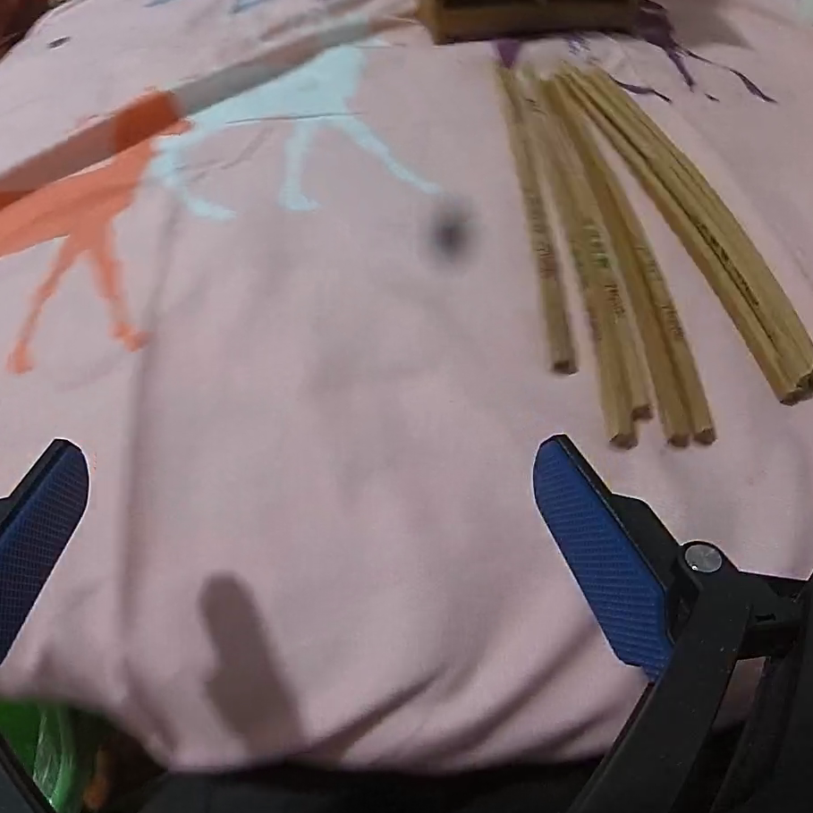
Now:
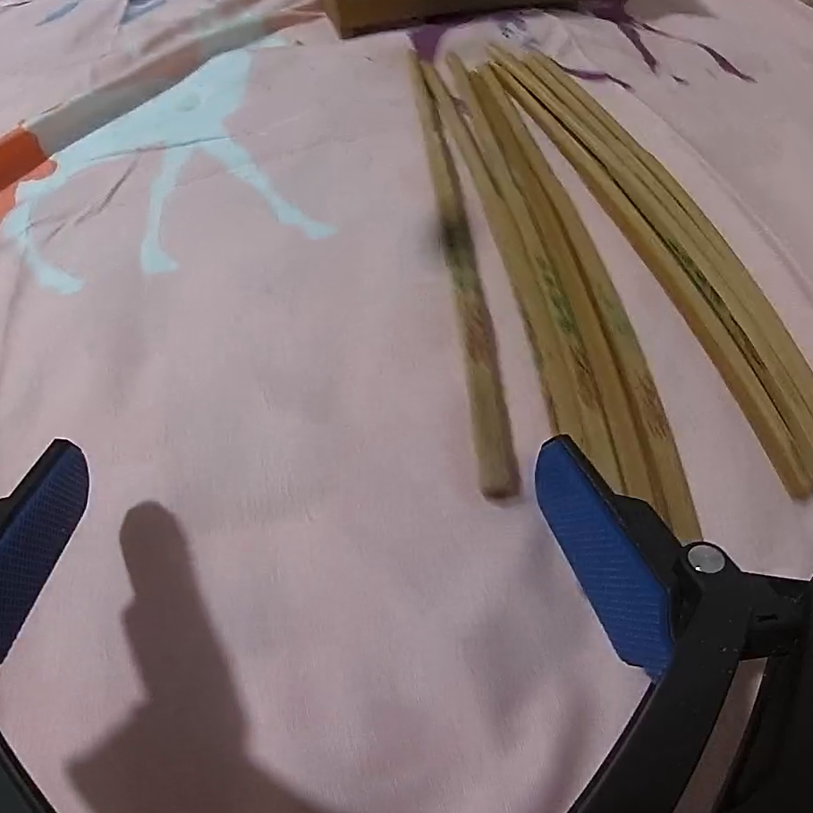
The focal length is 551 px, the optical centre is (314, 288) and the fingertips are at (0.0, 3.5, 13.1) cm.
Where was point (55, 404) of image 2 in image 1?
[218, 302]
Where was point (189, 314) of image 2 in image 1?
[329, 239]
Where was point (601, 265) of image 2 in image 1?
[641, 230]
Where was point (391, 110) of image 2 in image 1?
[480, 105]
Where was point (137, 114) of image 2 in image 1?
[263, 90]
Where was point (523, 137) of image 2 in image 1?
[584, 134]
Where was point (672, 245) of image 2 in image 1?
[694, 220]
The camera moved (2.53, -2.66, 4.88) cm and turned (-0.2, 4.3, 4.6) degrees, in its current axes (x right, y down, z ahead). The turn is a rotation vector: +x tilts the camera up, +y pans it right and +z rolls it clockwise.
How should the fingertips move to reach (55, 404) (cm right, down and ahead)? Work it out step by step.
In image 1: (218, 302)
Lens distortion: too large to triangulate
Estimated depth ≈ 14.5 cm
Right of the camera ≈ -7.5 cm
Down from the camera ≈ 3.4 cm
Offset = (right, down, depth) − fingertips = (-7.5, 3.4, 14.5) − (0.0, 3.5, 13.1) = (-7.5, -0.1, 1.4) cm
Between the fingers? no
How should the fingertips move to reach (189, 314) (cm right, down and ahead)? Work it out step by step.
In image 1: (329, 239)
Lens distortion: small
Without the rotation = (329, 239) rotated by (0.2, -4.3, -4.6) degrees = (284, 238)
Parallax in x = 284 − 189 = 95 px
Pixels from centre = 284 − 314 = -30 px
Depth = (focal length × move right − pixels from centre × move ahead) ÷ parallax = (551 × 2.53 − (-30) × 4.88) ÷ 95 = (1394.03 − (-146.4)) ÷ 95 = 1540.43 ÷ 95 = 16.2 cm
Right of the camera = (x − centre x) × depth ÷ focal length = (189 − 314) × 16.2 ÷ 551 = -3.7 cm
Down from the camera = (y − centre y) × depth ÷ focal length = (314 − 288) × 16.2 ÷ 551 = 0.8 cm
Offset = (right, down, depth) − fingertips = (-3.7, 0.8, 16.2) − (0.0, 3.5, 13.1) = (-3.7, -2.7, 3.1) cm
Between the fingers? no
